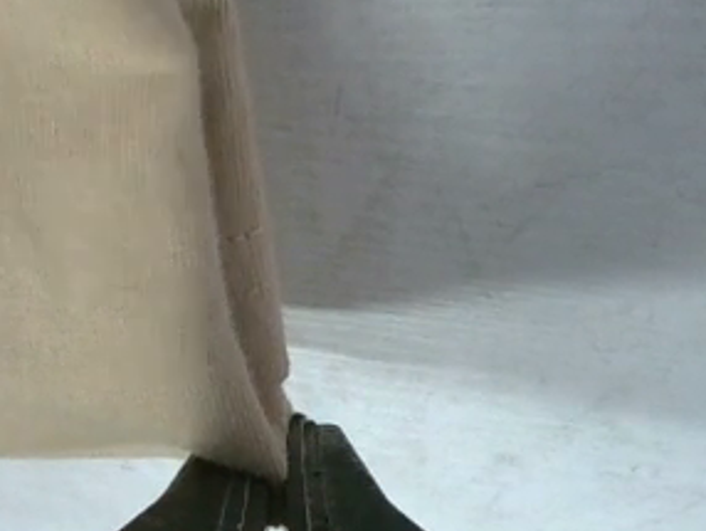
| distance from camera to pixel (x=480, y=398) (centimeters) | 18 |
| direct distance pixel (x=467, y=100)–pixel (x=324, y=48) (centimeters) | 2 |
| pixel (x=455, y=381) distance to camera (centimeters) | 17 |
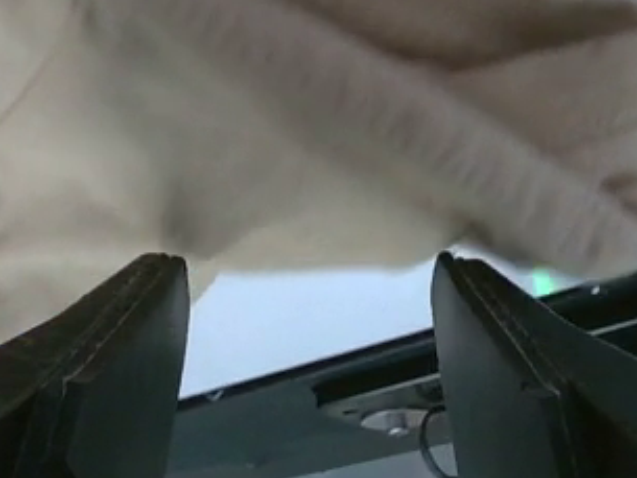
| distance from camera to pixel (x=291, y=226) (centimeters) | 17 |
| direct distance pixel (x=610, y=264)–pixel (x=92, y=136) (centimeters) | 11 |
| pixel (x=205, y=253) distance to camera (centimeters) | 18 |
